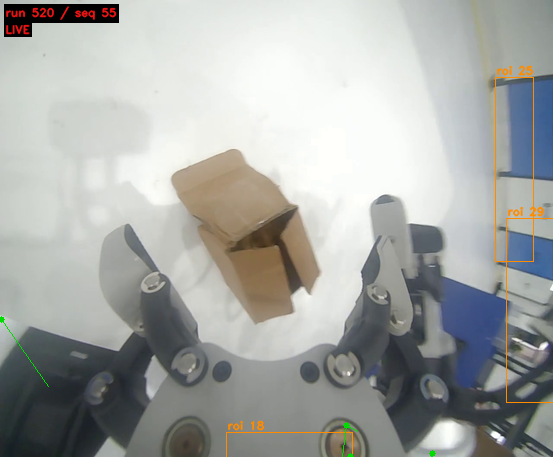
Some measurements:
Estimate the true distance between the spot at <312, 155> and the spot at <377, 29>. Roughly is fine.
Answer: 210 mm.
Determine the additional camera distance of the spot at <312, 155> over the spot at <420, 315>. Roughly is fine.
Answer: 134 mm.
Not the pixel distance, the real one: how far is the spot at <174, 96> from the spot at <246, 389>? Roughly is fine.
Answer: 216 mm.
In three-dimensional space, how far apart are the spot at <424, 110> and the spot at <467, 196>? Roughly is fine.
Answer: 2767 mm.
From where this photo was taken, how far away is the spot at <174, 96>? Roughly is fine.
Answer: 177 mm.
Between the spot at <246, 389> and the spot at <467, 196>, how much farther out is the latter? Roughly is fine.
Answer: 2219 mm.
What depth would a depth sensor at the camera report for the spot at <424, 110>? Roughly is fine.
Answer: 377 mm.
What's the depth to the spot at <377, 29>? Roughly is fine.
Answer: 272 mm.
